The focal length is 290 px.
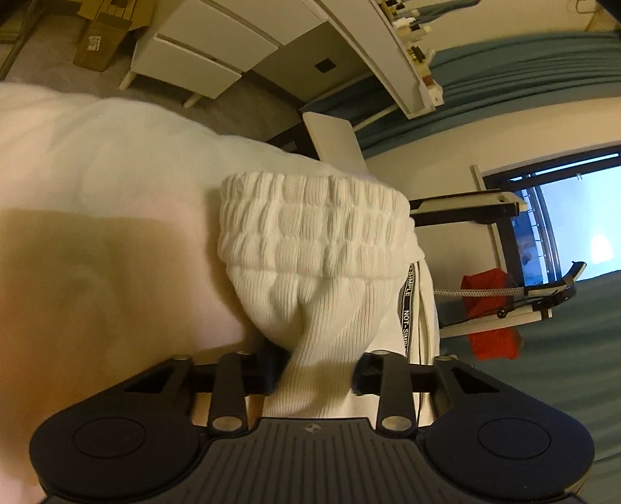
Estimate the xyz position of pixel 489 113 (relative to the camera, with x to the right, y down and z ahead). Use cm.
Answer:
(98.4, -86.9, 120.9)

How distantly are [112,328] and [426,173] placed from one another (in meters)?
1.704

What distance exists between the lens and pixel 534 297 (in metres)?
0.796

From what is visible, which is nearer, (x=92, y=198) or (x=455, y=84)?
(x=92, y=198)

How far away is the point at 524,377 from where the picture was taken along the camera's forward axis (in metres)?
1.160

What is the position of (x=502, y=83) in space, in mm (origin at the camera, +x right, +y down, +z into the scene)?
(1062, -1042, 1103)

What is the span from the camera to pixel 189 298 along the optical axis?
0.360 ft

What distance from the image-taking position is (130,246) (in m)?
0.093

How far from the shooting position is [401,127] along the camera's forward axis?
4.764ft

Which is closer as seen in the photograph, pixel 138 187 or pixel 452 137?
pixel 138 187

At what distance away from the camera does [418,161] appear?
1528 millimetres

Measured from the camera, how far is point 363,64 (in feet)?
4.419

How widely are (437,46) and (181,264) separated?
1.897 metres

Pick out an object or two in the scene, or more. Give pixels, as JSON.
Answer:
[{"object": "teal curtain", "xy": [524, 66]}, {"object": "dangling black lettered tape", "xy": [408, 295]}]

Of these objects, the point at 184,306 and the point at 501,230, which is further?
the point at 501,230

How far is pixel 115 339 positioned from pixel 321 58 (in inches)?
65.10

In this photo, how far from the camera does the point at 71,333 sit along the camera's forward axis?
0.068 metres

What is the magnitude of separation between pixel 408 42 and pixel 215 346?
152.7 centimetres
